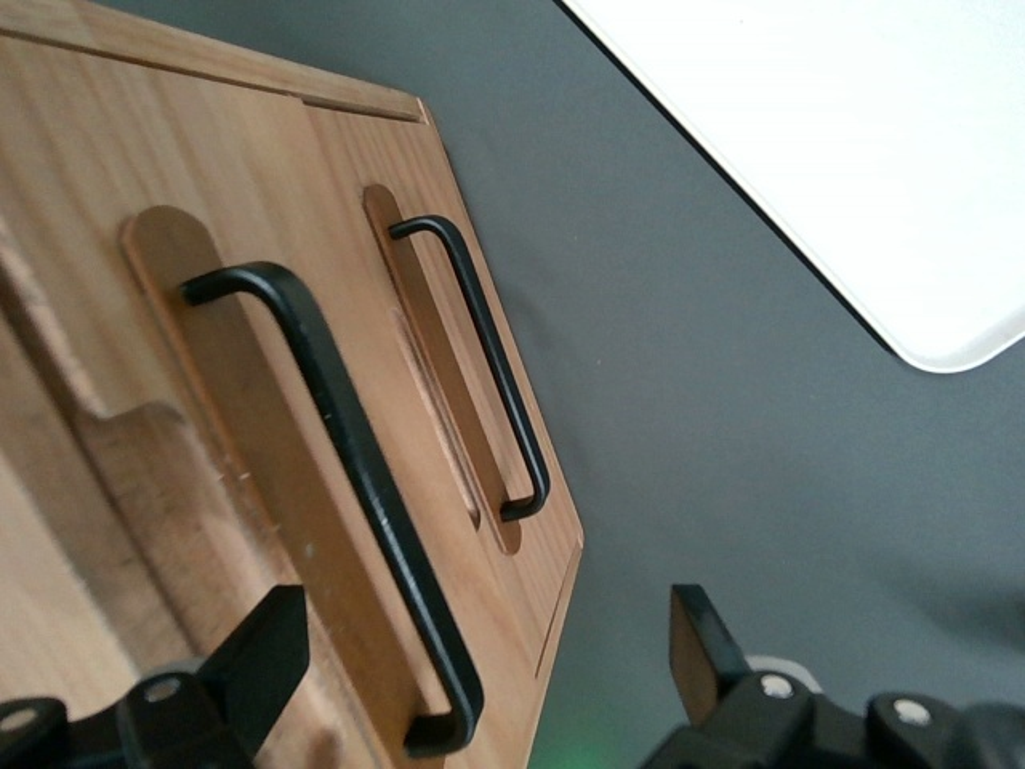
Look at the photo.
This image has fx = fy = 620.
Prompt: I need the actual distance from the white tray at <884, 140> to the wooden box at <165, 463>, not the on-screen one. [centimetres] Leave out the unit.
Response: 39.2

